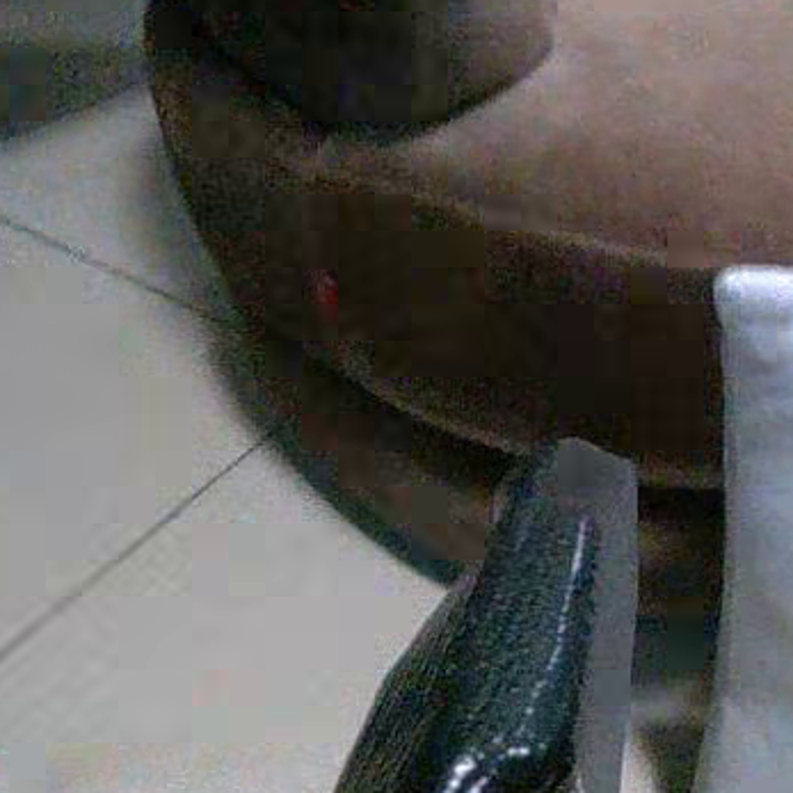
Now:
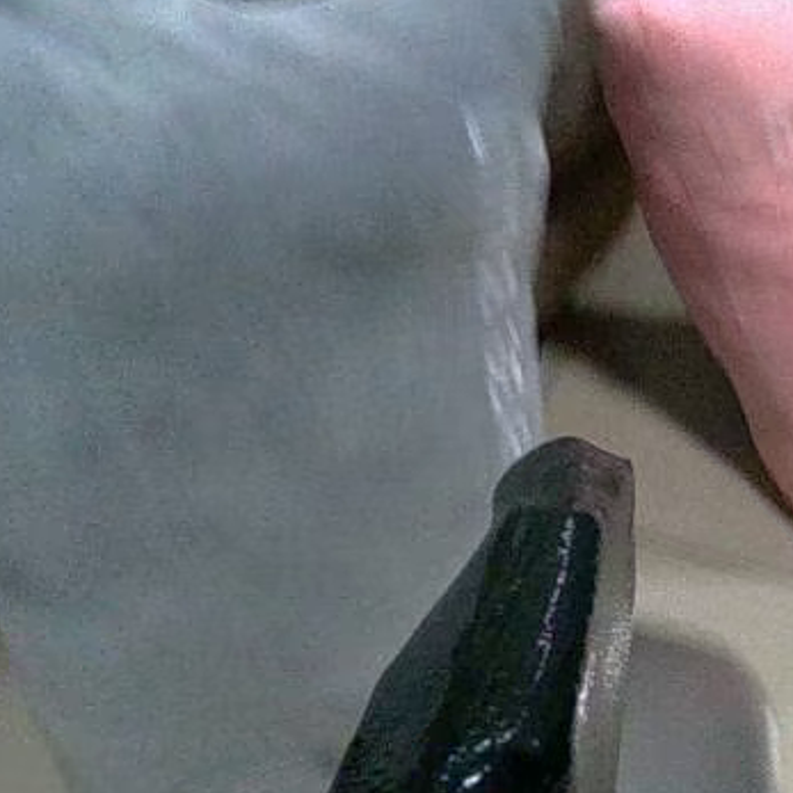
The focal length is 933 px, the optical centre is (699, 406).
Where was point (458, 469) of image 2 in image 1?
out of view
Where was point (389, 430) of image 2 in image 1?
out of view
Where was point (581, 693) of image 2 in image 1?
on the gripper
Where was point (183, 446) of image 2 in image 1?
out of view
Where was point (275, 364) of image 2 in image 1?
out of view
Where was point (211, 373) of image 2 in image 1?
out of view
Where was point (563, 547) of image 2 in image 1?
on the gripper
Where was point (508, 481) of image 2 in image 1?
on the gripper
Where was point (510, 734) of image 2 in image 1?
on the gripper
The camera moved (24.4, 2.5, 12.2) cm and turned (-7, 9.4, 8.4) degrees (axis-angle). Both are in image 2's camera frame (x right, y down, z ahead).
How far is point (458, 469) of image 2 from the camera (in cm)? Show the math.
Match in image 1: out of view, so can't triangulate
Depth by eye ≈ 36.5 cm
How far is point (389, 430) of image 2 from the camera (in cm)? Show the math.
Match in image 1: out of view, so can't triangulate
Depth by eye ≈ 32.9 cm
